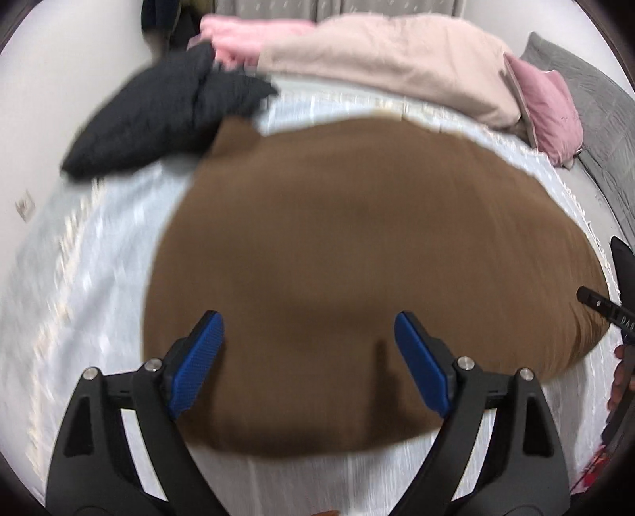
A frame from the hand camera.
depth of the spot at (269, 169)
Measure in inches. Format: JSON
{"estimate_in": 9.0}
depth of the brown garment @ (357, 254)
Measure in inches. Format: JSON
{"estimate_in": 7.5}
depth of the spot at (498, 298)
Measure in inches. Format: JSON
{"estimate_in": 6.9}
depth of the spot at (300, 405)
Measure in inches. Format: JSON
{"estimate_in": 5.2}
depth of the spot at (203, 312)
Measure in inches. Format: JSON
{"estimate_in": 6.2}
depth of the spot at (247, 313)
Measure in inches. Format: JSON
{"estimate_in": 6.4}
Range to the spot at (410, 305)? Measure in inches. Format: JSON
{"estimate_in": 6.7}
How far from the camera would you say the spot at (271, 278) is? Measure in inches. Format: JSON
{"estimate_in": 6.8}
